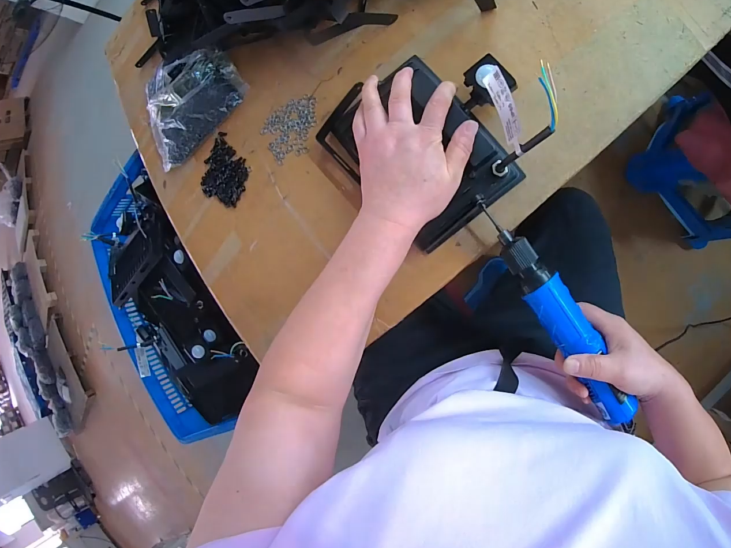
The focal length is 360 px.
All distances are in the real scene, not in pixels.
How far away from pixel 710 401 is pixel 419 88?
4.182ft

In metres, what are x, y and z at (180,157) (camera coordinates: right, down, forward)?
(-0.282, -0.168, 0.459)

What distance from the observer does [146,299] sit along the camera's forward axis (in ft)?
2.071

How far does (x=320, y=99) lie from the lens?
0.391m

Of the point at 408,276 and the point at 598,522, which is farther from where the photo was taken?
the point at 408,276

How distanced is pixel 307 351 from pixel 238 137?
31.4 centimetres

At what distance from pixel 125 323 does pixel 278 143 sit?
62.4 cm

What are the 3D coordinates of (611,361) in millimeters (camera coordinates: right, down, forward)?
(213, 80, 251)

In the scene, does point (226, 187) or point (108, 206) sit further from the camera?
point (108, 206)

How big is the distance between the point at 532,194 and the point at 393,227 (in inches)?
5.90

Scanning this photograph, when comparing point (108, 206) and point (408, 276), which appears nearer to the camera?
point (408, 276)

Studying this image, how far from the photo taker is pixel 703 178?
0.500m

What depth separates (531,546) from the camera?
0.475 feet

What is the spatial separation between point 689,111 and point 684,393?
888mm

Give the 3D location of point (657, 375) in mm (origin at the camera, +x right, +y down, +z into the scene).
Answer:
(263, 99, 236)

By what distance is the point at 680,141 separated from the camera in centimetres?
51.4

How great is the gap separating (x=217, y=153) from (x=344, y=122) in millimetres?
205

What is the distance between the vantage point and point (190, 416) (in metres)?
0.754

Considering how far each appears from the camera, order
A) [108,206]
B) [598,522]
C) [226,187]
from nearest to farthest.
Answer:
1. [598,522]
2. [226,187]
3. [108,206]

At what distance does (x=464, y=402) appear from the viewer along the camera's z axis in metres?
0.312

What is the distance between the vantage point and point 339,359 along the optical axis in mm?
306

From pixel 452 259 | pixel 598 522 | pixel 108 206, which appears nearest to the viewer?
pixel 598 522

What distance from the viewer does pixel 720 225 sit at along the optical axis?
2.185 feet
